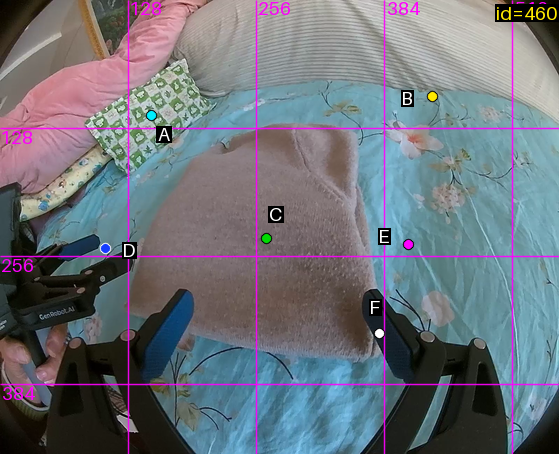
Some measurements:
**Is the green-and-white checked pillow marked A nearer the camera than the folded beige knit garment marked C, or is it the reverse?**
the folded beige knit garment

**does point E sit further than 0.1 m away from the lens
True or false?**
true

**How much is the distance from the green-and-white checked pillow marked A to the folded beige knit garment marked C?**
0.514 m

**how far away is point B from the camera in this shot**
0.307 m

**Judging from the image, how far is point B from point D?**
0.712 m

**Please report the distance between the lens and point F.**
0.081 m

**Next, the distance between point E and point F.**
0.130 m

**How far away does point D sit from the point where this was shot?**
0.282 m

